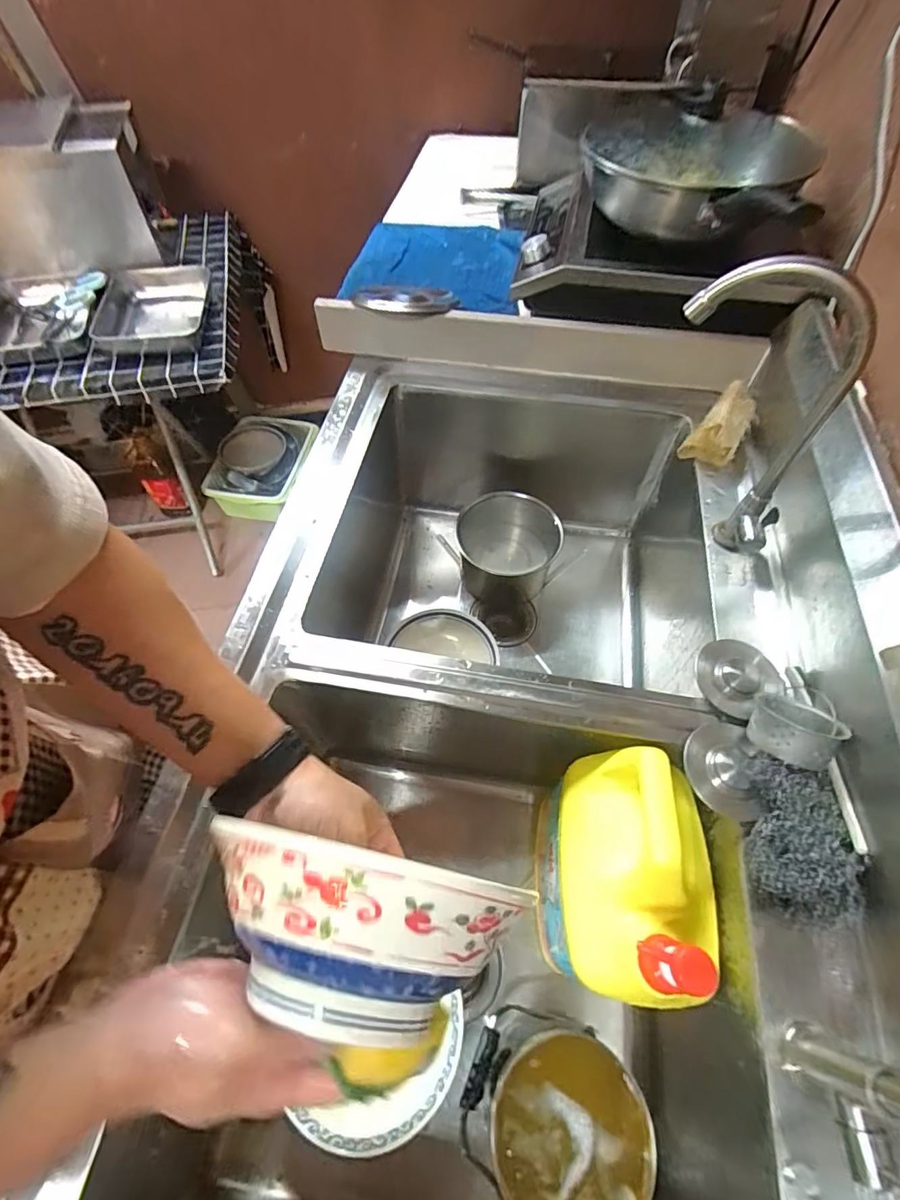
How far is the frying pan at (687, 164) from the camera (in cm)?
69.3
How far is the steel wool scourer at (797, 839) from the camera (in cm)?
42.0
